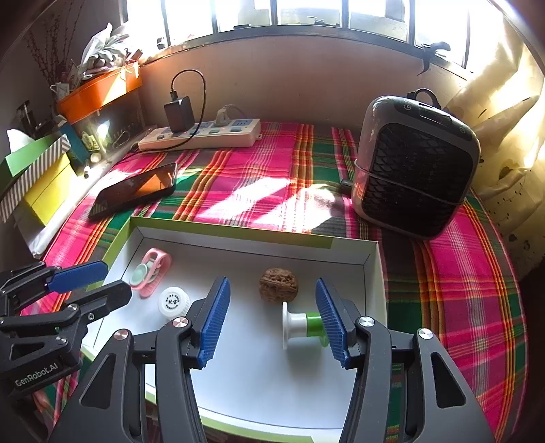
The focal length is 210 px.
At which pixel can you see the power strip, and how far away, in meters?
(204, 135), 0.330 meters

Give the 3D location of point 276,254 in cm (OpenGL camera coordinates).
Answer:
(0.5, -2.2, -18.3)

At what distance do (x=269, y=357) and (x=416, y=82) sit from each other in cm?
49.8

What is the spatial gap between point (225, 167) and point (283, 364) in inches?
10.36

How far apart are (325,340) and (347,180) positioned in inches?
7.56

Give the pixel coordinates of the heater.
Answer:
(414,170)

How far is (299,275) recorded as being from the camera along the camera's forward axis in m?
0.175

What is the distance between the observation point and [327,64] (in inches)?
12.20

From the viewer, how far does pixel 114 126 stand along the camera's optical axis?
0.381 meters

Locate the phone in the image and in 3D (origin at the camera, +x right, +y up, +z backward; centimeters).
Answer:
(136,189), at (-19.9, 5.8, -26.3)

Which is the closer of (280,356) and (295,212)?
(280,356)

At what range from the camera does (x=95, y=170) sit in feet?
1.194

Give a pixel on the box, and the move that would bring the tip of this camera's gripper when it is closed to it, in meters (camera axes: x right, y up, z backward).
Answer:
(371,273), offset (0.080, 0.001, -0.024)

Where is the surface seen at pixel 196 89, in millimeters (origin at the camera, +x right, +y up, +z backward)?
(-183, 341, -408)

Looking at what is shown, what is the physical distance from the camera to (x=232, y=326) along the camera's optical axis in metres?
0.150

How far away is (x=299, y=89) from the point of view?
36.5 centimetres

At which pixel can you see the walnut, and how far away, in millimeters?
[278,285], 147 millimeters

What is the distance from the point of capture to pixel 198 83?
39.7 cm

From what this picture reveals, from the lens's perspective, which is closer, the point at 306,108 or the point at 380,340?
the point at 380,340

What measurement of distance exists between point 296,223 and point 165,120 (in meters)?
0.518

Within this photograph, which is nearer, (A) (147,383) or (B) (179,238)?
(A) (147,383)

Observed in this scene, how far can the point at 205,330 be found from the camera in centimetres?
7.4

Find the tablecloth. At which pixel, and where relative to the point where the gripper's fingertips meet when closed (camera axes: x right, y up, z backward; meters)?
(259, 177), offset (-0.016, 0.104, -0.141)
